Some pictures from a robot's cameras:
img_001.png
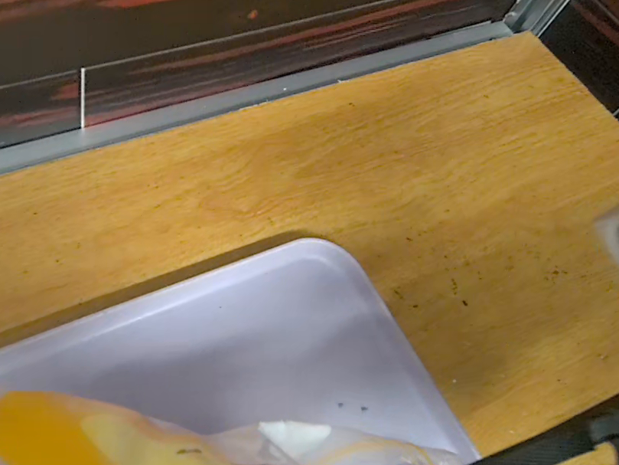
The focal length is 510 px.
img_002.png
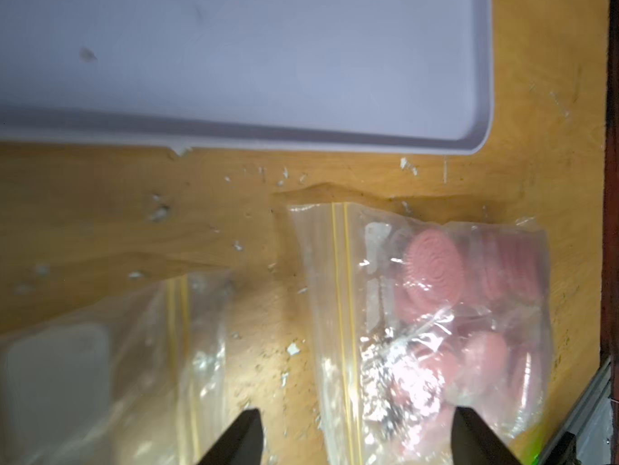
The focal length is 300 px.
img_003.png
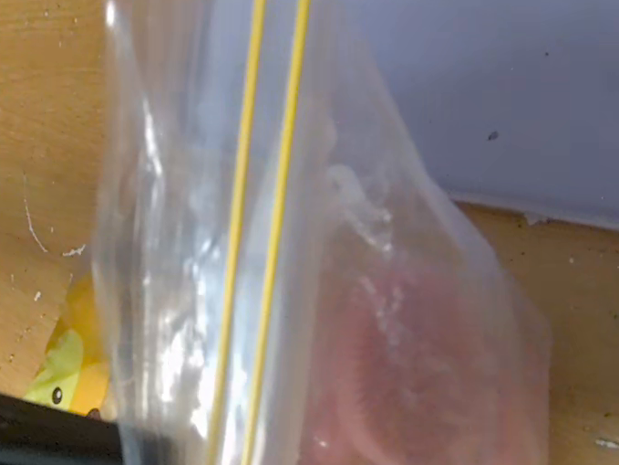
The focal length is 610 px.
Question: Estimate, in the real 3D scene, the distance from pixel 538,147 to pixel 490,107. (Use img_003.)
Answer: 2.3 cm

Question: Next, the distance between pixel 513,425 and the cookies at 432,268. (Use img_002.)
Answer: 12.6 cm

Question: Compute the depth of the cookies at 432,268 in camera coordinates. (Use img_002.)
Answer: 15.6 cm

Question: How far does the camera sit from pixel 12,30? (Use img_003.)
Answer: 45.8 cm

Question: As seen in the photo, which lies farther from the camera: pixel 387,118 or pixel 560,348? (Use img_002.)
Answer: pixel 560,348

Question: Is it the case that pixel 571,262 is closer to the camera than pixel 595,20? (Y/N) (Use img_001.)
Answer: Y

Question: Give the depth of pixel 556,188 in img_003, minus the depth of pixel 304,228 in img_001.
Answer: -13.8 cm

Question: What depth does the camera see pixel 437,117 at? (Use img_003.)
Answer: 26.7 cm

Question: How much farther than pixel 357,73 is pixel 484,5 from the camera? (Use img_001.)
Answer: 9.8 cm

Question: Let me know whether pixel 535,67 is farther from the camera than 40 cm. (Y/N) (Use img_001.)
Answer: Y

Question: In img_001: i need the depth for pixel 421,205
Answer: 43.1 cm

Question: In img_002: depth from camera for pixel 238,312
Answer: 13.1 cm

